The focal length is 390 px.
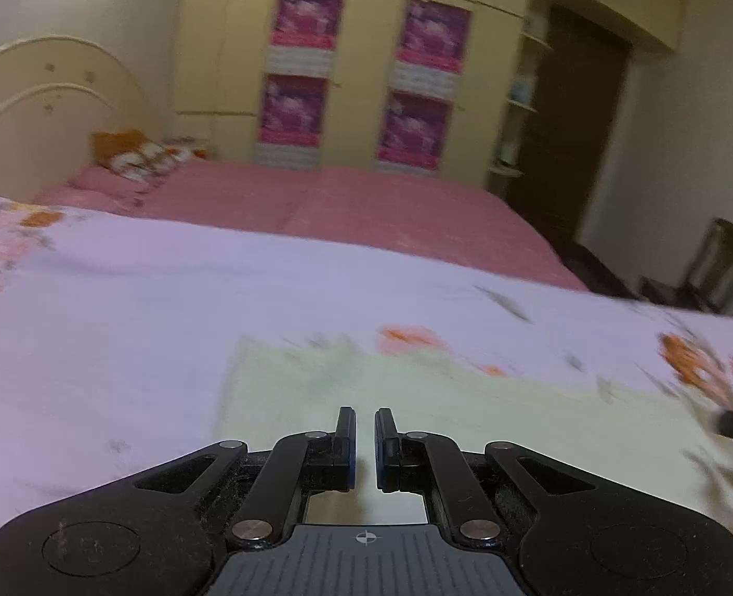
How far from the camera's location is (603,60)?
7.571 feet

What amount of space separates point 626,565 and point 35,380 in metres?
0.304

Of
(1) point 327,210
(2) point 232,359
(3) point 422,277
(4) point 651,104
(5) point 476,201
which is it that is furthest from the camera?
(4) point 651,104

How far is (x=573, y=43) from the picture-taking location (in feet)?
7.410

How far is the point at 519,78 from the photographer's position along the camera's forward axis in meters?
2.395

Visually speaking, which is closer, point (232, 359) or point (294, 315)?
point (232, 359)

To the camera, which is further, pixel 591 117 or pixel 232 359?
pixel 591 117

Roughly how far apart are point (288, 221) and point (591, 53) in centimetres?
291.4

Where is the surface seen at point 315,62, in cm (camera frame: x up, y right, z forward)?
(139.8, -30.0, 198.9)

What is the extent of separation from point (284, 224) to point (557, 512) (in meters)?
1.155

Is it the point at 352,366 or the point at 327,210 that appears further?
the point at 327,210

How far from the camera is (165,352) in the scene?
0.783 ft

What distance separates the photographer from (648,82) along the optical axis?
221.6 cm

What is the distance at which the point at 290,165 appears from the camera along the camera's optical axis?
230.6 centimetres

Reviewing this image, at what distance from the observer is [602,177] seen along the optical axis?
2844 mm

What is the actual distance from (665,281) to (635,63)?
74.89 inches

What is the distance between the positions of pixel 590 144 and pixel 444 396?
333.2 centimetres

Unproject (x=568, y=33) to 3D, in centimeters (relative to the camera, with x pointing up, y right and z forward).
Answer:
(210.5, 154.9, 221.3)

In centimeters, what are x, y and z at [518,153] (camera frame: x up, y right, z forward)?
(115.0, 117.8, 274.7)

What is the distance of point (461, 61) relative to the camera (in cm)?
200.1

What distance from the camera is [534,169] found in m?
2.811

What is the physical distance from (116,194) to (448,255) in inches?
47.75

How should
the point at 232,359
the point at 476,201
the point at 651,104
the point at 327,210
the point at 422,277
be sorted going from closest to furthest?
the point at 232,359 < the point at 422,277 < the point at 327,210 < the point at 476,201 < the point at 651,104
